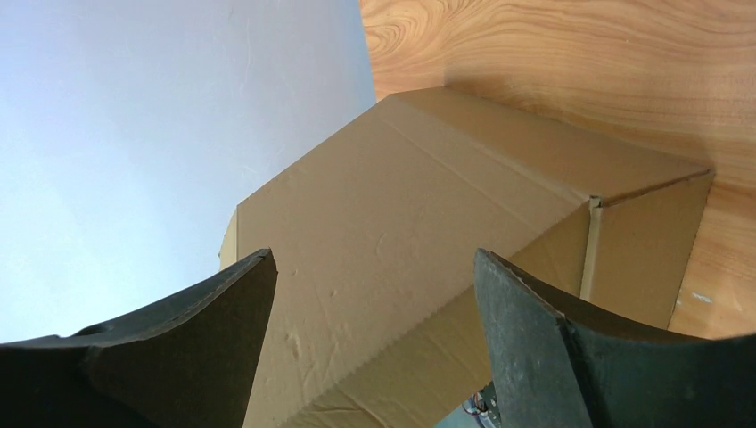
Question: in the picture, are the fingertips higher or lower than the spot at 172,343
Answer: Higher.

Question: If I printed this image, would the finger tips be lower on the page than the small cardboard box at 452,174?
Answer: Yes.

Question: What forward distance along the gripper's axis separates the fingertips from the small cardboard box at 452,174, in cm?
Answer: 7.4 cm.

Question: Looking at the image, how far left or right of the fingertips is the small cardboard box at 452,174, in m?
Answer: Right by 0.050 m.

